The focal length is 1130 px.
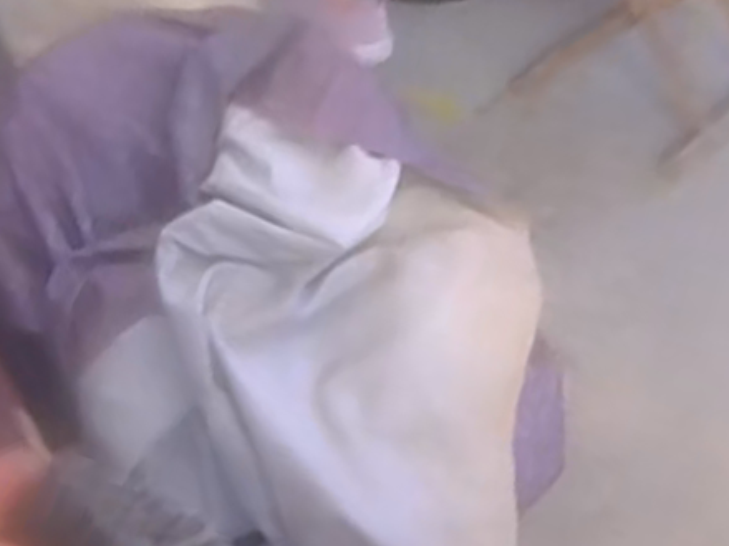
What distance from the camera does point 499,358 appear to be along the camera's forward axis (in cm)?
78.6

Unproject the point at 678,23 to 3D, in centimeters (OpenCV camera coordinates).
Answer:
(36.4, -29.1, 134.1)

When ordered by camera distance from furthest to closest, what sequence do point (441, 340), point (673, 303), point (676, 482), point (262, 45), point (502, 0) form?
1. point (502, 0)
2. point (673, 303)
3. point (676, 482)
4. point (262, 45)
5. point (441, 340)

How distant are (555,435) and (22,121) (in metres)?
0.452

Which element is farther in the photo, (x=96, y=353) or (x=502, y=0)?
(x=502, y=0)

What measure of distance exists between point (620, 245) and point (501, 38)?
16.51 inches

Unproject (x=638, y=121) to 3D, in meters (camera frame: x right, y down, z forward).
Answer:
(0.336, -0.187, 1.417)

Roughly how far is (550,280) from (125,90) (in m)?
0.618

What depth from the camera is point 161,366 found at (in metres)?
0.713

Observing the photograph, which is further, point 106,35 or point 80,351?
point 106,35

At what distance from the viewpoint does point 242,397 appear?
70.1 centimetres

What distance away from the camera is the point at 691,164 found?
4.527 ft

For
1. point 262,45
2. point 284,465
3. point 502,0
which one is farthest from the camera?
point 502,0

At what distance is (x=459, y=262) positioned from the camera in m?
0.816

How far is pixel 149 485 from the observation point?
2.300ft

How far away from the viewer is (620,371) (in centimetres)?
121.2

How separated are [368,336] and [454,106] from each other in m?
0.752

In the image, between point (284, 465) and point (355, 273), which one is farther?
point (355, 273)

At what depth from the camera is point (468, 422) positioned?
75.6cm

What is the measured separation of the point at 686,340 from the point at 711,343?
0.082 ft

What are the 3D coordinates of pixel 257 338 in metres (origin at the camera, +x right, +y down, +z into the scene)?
(-0.071, 0.043, 0.741)

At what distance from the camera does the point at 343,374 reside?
2.472 feet

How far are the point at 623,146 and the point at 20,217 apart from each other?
2.785ft
